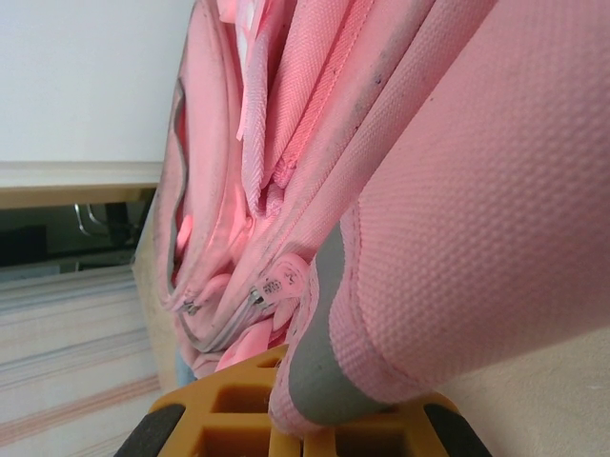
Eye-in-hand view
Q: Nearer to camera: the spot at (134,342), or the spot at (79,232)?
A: The spot at (134,342), it seems.
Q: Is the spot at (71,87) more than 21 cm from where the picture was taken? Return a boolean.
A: True
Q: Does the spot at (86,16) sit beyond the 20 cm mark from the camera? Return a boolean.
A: True
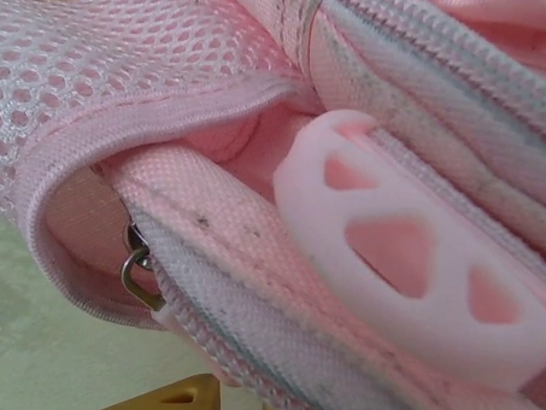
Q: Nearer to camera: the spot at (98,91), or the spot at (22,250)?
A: The spot at (98,91), it seems.
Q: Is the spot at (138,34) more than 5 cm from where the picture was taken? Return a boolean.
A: True
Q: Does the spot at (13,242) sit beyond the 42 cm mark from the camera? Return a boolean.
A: False
